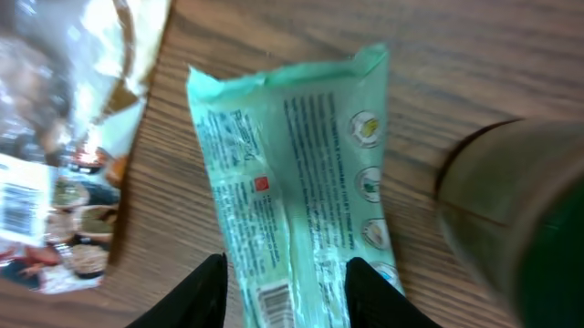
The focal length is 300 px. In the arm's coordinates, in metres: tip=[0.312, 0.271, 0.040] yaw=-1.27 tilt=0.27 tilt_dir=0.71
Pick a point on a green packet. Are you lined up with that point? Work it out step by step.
Green packet: at (301, 182)
Where the gripper would land: (295, 239)
Gap right in the picture ≈ 0.002 m
Gap up in the picture ≈ 0.023 m
Picture right, in the arm's axes = (cos(yaw), sin(yaw)) = (cos(-1.27), sin(-1.27)) = (0.296, -0.955)
Picture up, in the arm's axes = (-sin(yaw), cos(yaw)) = (0.955, 0.296)
Move = gap right * picture right + gap up * picture up = 0.002 * (0.296, -0.955) + 0.023 * (0.955, 0.296) = (0.023, 0.005) m
New position = tip + move = (0.312, 0.271) + (0.023, 0.005) = (0.335, 0.276) m
Distance to move = sqrt(0.023^2 + 0.005^2) = 0.024 m
Lined up (within 0.02 m)? 0.024 >= 0.02, so no
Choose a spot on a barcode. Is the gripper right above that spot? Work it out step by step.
Barcode: at (276, 301)
Where the gripper would land: (295, 239)
Gap right in the picture ≈ -0.008 m
Gap up in the picture ≈ -0.029 m
Picture right, in the arm's axes = (cos(yaw), sin(yaw)) = (cos(-1.27), sin(-1.27)) = (0.296, -0.955)
Picture up, in the arm's axes = (-sin(yaw), cos(yaw)) = (0.955, 0.296)
Move = gap right * picture right + gap up * picture up = -0.008 * (0.296, -0.955) + (-0.029) * (0.955, 0.296) = (-0.030, -0.001) m
New position = tip + move = (0.312, 0.271) + (-0.030, -0.001) = (0.282, 0.270) m
Distance to move = sqrt((-0.030)^2 + (-0.001)^2) = 0.030 m
Lined up (within 0.02 m)? 0.030 >= 0.02, so no
